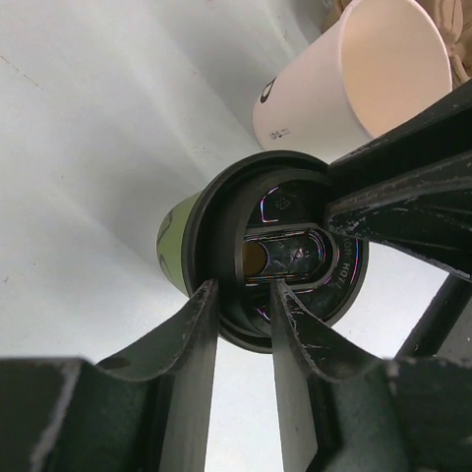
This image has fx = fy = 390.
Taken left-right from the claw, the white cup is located 8.5 centimeters to the right.
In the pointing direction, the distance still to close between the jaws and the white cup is 15.9 centimeters.
